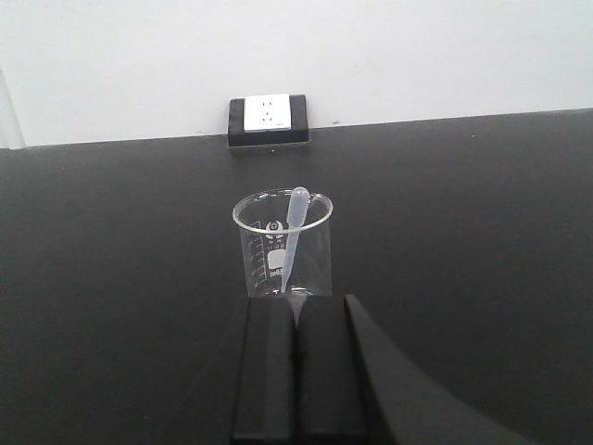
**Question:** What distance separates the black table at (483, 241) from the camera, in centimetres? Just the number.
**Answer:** 47.1

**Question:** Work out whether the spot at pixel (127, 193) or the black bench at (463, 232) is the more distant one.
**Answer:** spot at pixel (127, 193)

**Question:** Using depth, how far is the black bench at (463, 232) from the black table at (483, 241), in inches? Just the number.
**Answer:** 1.0

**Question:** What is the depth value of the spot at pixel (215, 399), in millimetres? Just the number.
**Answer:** 77

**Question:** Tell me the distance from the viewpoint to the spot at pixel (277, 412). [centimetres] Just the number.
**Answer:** 7.4

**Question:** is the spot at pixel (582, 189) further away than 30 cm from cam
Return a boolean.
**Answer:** true

